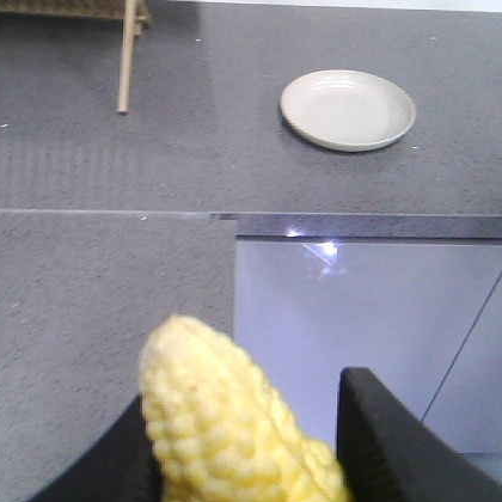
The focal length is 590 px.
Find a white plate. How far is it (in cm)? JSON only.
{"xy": [346, 110], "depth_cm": 92.1}
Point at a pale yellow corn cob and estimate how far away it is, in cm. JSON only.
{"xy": [257, 501], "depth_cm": 8.6}
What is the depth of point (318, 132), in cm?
87.6
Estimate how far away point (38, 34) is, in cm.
103.4
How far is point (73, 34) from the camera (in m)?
1.040
